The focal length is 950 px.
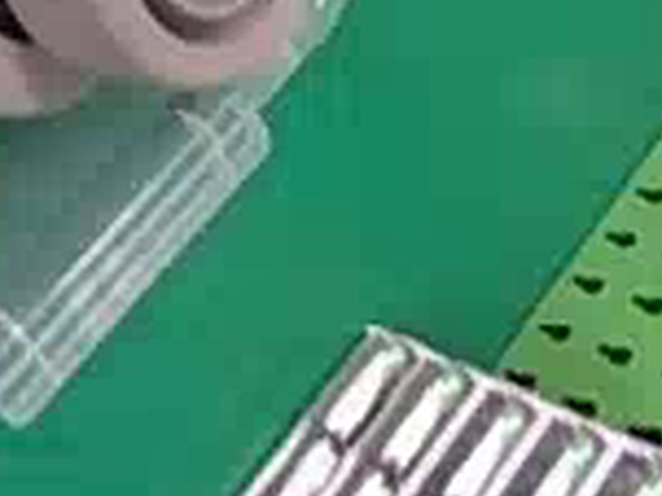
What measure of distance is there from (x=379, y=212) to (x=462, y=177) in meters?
0.083

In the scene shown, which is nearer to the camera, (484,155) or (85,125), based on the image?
(85,125)

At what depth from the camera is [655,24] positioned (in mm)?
800

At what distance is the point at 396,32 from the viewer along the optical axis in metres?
0.583

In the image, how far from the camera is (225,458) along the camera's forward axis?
575mm

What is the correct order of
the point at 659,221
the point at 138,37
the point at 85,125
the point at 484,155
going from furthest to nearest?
the point at 659,221, the point at 484,155, the point at 85,125, the point at 138,37

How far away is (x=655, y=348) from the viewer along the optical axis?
0.726 m

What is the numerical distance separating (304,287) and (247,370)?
6.2cm

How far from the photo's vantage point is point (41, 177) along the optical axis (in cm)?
33.7

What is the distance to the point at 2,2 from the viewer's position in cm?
29.0

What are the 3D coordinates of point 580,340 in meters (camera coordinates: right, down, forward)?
(0.183, 0.069, 0.752)

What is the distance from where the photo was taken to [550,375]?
74.4cm

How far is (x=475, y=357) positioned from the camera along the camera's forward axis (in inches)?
29.17

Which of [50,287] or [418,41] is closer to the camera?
[50,287]

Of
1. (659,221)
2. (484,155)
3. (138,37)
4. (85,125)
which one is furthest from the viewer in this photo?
(659,221)

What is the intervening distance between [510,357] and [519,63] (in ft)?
0.746

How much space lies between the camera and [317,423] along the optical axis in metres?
0.593

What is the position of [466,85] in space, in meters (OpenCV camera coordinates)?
(0.086, -0.107, 0.645)

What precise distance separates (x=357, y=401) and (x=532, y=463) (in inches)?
4.27

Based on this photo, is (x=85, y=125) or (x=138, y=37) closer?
(x=138, y=37)

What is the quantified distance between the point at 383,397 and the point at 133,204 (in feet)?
1.050

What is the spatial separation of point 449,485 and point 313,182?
0.186 m

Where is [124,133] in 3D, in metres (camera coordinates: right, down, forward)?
(-0.074, -0.041, 0.332)
